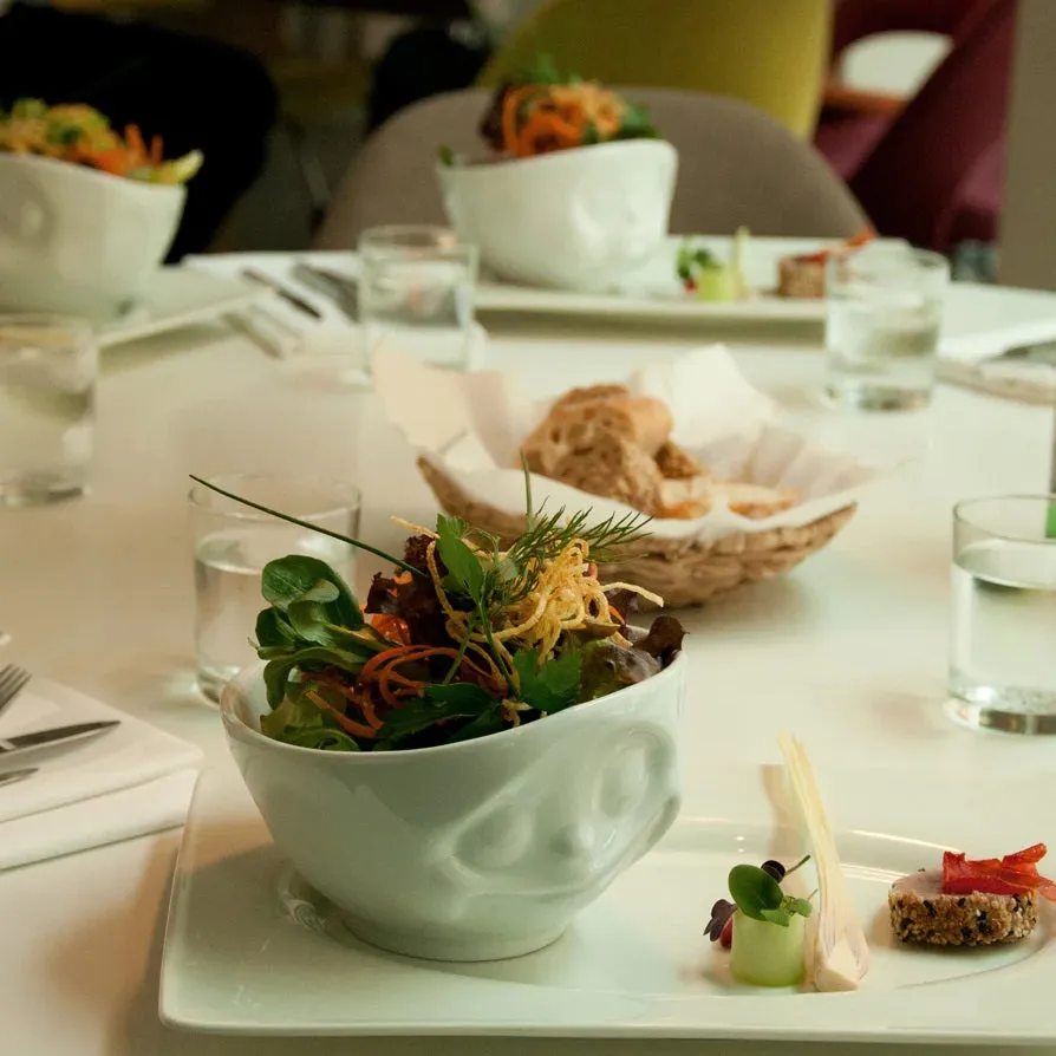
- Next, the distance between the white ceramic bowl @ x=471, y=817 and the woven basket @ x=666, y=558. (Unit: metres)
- 0.3 metres
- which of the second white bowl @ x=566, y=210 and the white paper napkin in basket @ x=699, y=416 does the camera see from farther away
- The second white bowl
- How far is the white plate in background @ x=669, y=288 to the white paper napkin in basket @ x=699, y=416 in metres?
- 0.6 metres
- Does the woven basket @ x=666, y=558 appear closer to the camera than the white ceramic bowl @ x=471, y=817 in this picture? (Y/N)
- N
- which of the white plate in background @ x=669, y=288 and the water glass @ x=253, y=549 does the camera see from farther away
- The white plate in background
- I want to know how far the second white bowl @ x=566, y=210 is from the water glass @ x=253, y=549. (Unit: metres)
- 0.7 metres
